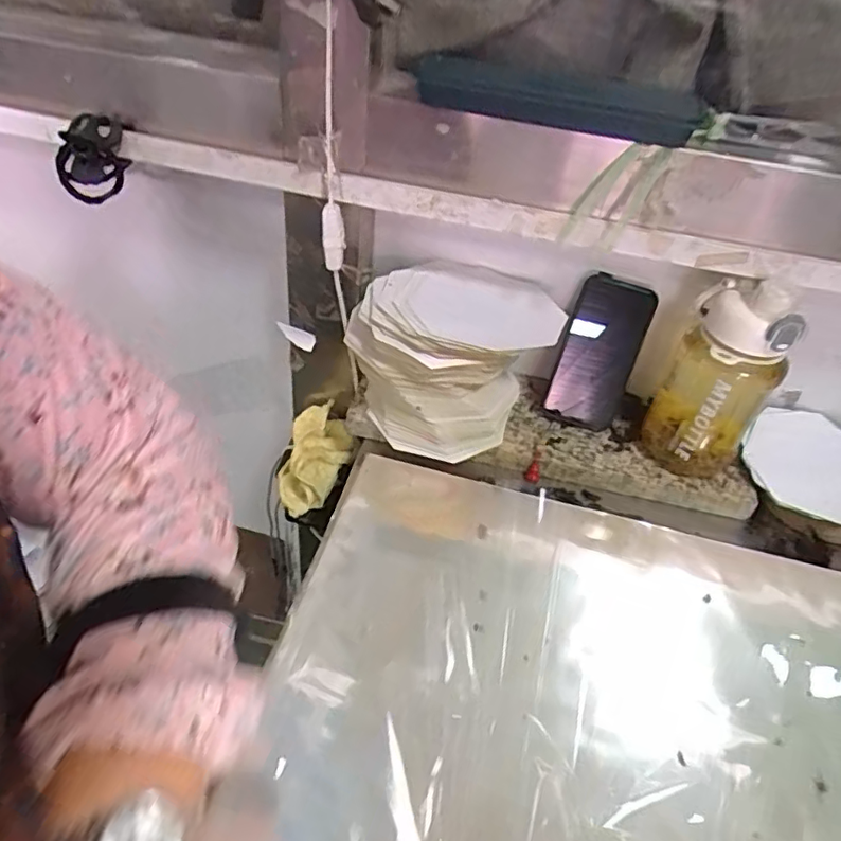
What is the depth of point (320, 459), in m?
0.646
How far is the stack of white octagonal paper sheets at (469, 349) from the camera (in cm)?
59.8
